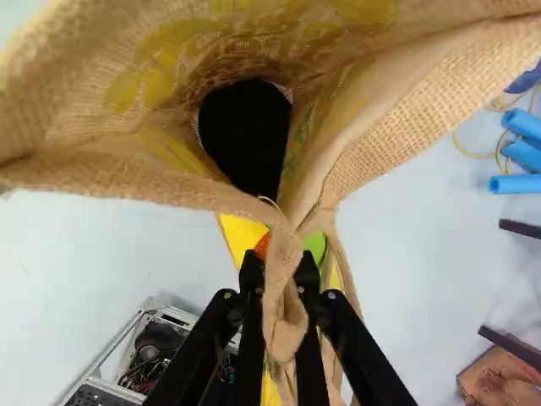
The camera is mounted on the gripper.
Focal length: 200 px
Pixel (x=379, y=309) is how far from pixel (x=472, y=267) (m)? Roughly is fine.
~0.36 m.
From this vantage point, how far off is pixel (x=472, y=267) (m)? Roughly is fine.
~0.70 m.
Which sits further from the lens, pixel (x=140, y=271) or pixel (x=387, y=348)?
Pixel (x=387, y=348).
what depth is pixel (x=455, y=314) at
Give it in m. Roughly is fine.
~0.74 m.
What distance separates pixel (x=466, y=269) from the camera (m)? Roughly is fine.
~0.70 m.
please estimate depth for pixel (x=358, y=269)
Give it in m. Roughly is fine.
~0.67 m.
